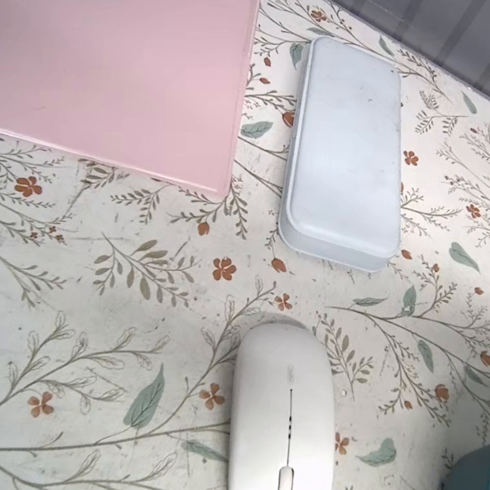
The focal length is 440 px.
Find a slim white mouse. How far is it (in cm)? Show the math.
Position in the image: (283, 378)
Opposite edges: (230, 428), (333, 433)
Size in the image = √((333 − 230)² + (433 − 428)²) = 103 px
Real size ≈ 5.6 cm
Depth = focal length × real size / size in the image = 440 × 5.6 / 103 = 23.9 cm
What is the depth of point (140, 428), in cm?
24.0
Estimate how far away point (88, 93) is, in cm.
30.7
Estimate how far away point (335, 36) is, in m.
0.45
